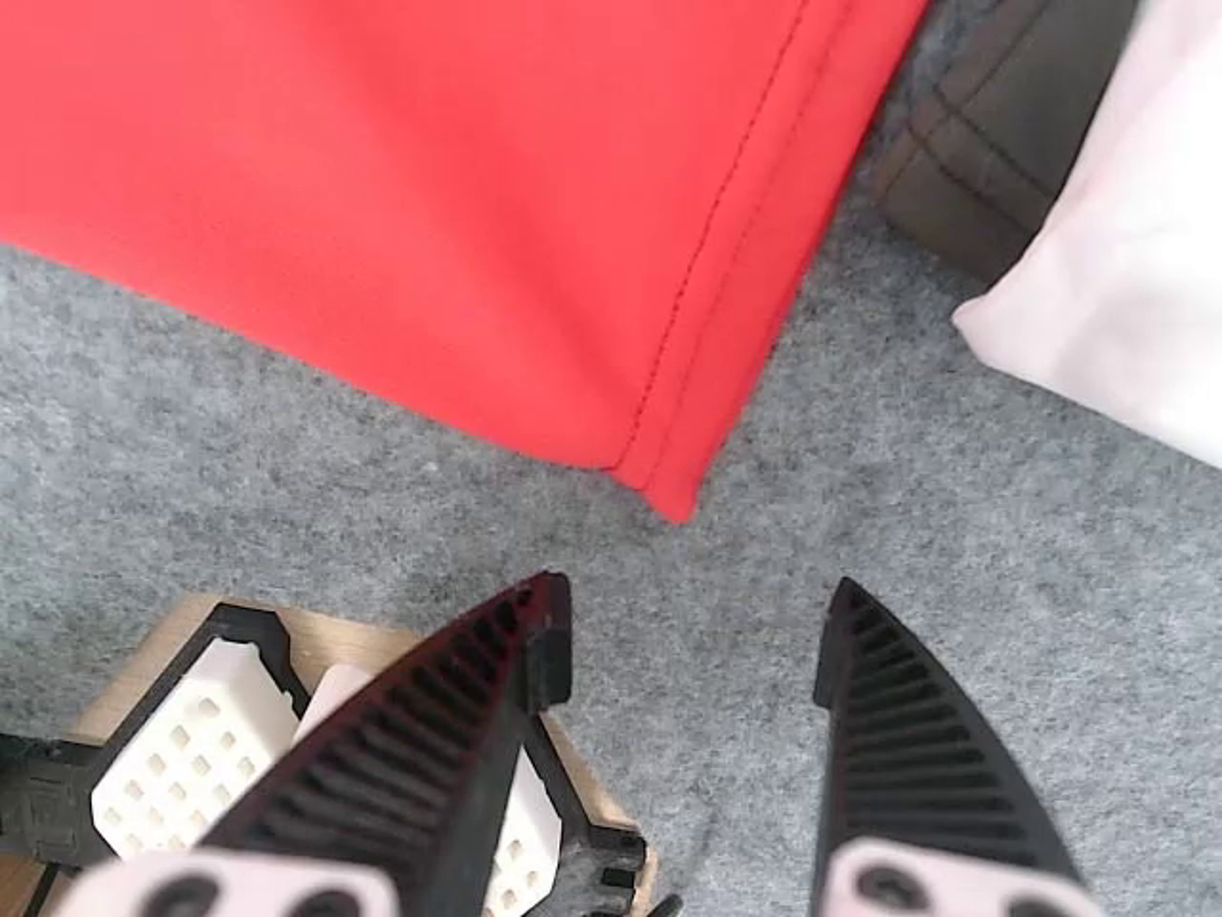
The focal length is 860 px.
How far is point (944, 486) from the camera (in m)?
0.178
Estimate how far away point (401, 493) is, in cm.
18.2
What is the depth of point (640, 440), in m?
0.169
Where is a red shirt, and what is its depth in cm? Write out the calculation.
Position in the image: (478, 211)
Opposite edges: (56, 260), (810, 260)
Apparent size = 810 - 56 = 754 px
True size: about 13.8 cm
Depth = focal length * true size / apparent size = 860 * 13.8 / 754 = 15.7 cm
